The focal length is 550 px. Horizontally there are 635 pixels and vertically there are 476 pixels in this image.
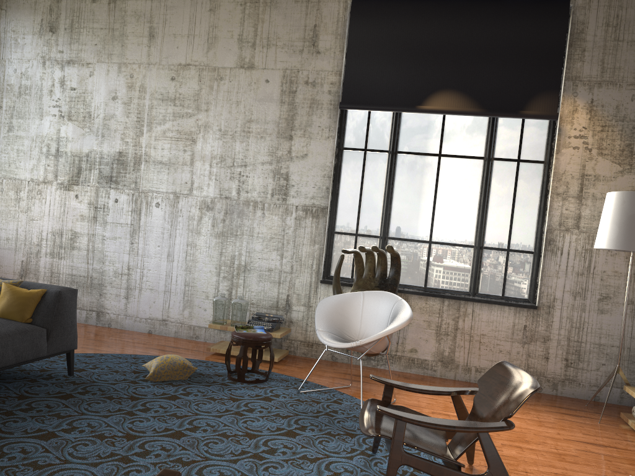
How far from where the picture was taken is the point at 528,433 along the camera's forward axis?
4756mm

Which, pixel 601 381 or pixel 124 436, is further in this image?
pixel 601 381

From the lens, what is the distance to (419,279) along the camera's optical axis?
6588 mm

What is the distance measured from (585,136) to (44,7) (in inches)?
281

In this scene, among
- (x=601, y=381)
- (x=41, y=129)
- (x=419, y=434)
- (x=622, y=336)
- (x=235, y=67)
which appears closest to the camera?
(x=419, y=434)

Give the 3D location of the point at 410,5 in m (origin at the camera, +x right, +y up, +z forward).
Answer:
(1.09, 2.93, 6.42)

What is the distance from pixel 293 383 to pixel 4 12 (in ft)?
21.5

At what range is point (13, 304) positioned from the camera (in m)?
4.58

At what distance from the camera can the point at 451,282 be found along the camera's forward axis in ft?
21.4

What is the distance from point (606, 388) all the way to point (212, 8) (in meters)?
6.51

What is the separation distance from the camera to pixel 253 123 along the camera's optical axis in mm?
6888

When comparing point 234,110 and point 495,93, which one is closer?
point 495,93

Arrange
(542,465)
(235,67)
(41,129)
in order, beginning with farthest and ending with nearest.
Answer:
(41,129) > (235,67) > (542,465)

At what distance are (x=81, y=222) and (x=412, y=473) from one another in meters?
5.70

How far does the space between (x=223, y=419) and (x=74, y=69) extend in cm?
552

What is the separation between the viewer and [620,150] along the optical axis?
6.00 metres

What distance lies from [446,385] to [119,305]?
432 centimetres

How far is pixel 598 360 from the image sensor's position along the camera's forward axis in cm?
608

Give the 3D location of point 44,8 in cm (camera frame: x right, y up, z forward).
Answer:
(-373, 337, 750)

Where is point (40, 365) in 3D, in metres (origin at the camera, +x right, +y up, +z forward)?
(-2.66, -1.05, 5.28)

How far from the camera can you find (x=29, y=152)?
24.9ft

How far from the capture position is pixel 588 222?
6.08 m

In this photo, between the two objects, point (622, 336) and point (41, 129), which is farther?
point (41, 129)
